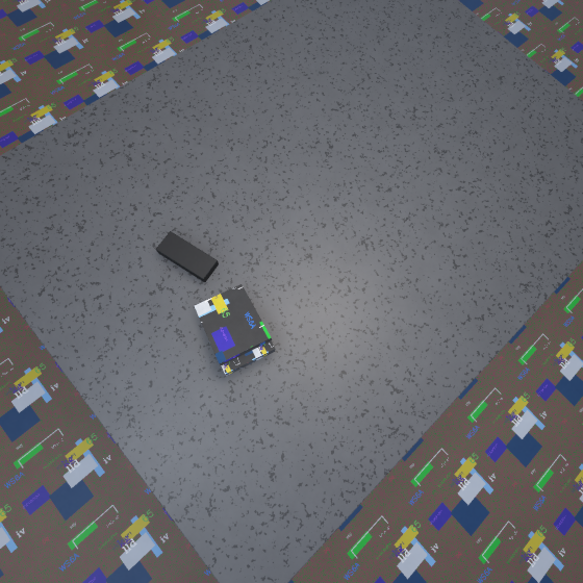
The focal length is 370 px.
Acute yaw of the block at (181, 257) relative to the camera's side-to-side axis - 32 degrees
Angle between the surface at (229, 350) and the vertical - 70 degrees
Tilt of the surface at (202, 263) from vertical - 90 degrees
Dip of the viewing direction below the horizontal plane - 73 degrees
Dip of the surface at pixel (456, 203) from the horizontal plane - 0 degrees
